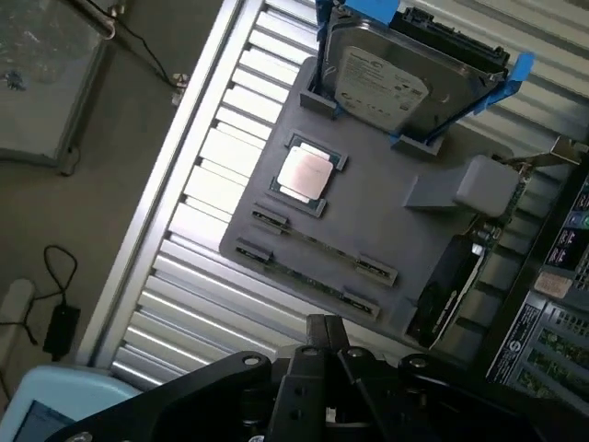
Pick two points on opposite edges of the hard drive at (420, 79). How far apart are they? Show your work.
Actual size ~ 9.6 cm
Edges: (328, 35), (471, 103)
Apparent size = sqrt((471 - 328)**2 + (103 - 35)**2) = 158 px
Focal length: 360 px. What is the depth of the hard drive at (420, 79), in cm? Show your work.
Depth = focal length * actual size / apparent size = 360 * 9.6 / 158 = 21.9 cm
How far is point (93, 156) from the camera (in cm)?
121.8
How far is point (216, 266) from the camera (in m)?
0.358
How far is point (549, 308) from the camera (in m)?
0.320
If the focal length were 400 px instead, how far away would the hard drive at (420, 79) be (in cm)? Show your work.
Depth = focal length * actual size / apparent size = 400 * 9.6 / 158 = 24.3 cm
